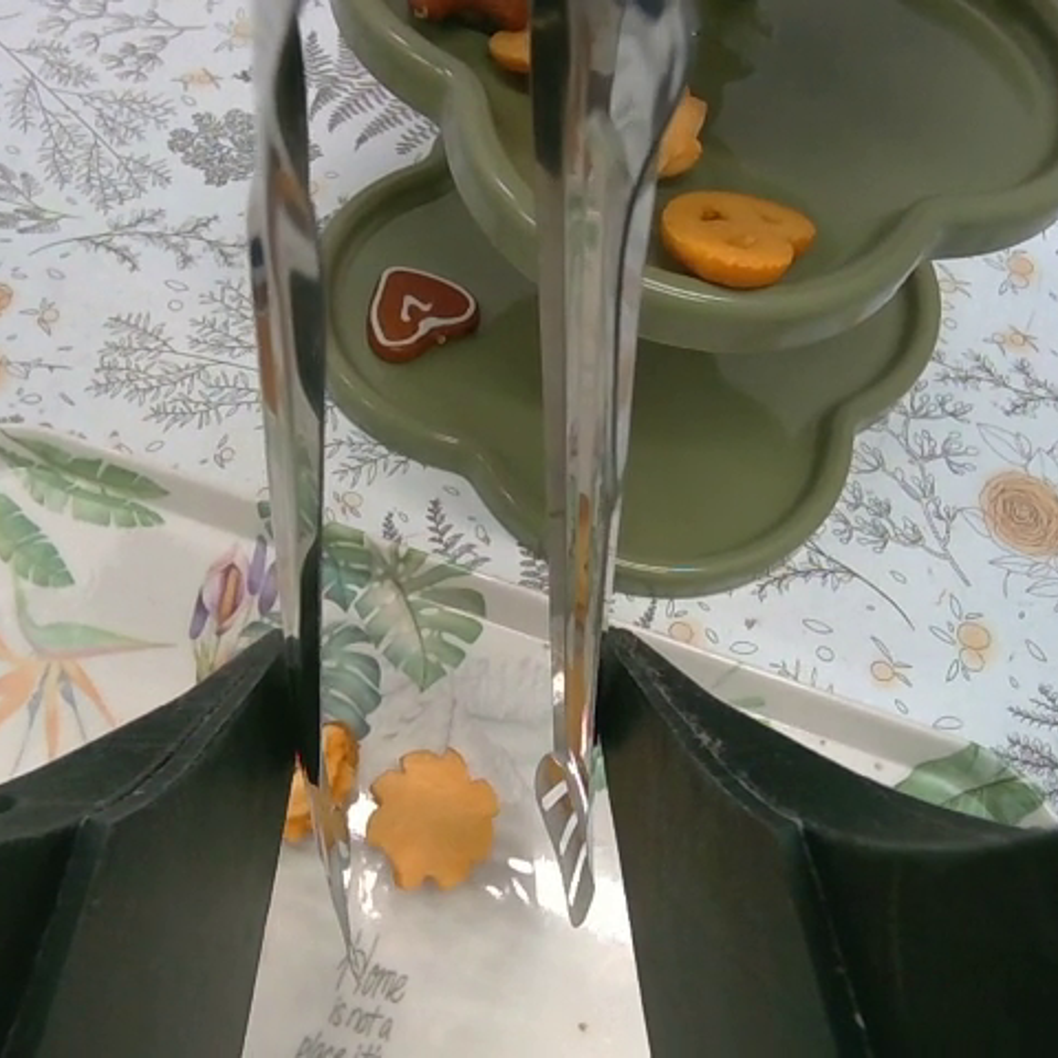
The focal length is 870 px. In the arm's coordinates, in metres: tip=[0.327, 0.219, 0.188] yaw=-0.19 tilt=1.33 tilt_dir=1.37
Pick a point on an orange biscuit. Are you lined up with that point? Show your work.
Orange biscuit: at (435, 821)
Going straight down, the gripper lands at: (441, 799)
Gap right in the image ≈ -0.002 m
Gap up in the image ≈ -0.006 m
Image right, in the arm's axes = (cos(yaw), sin(yaw)) = (cos(-0.19), sin(-0.19)) = (0.982, -0.189)
Image up, in the arm's axes = (-sin(yaw), cos(yaw)) = (0.189, 0.982)
Move = gap right × image right + gap up × image up = -0.002 × (0.982, -0.189) + (-0.006) × (0.189, 0.982) = (-0.003, -0.006) m
New position = tip + move = (0.327, 0.219) + (-0.003, -0.006) = (0.324, 0.213) m
Distance to move = √((-0.003)² + (-0.006)²) = 0.007 m
Lined up (within 0.02 m)? 0.007 < 0.02, so yes
